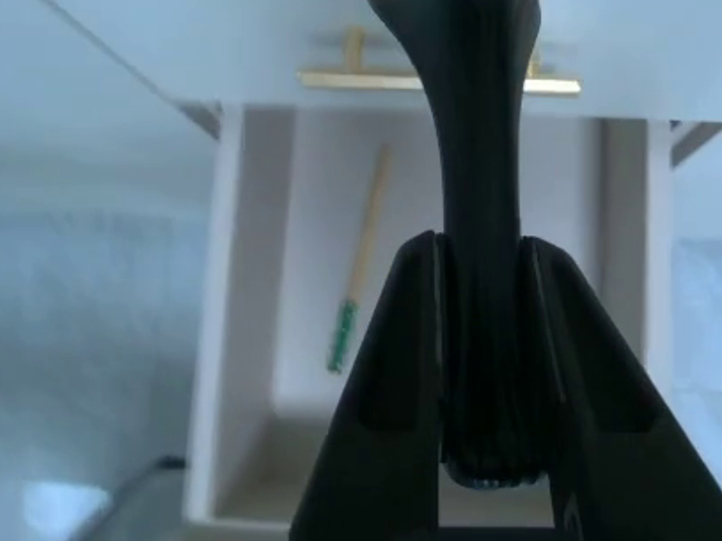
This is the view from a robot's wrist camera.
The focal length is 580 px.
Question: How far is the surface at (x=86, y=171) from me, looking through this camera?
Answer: The depth of the surface at (x=86, y=171) is 30.5 in.

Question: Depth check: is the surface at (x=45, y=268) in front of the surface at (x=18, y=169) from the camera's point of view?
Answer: no

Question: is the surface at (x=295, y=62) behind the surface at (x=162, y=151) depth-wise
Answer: no

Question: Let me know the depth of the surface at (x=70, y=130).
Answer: From where the picture was taken, the surface at (x=70, y=130) is about 23.7 in away.

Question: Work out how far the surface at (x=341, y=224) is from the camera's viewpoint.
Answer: The depth of the surface at (x=341, y=224) is 24.6 in.

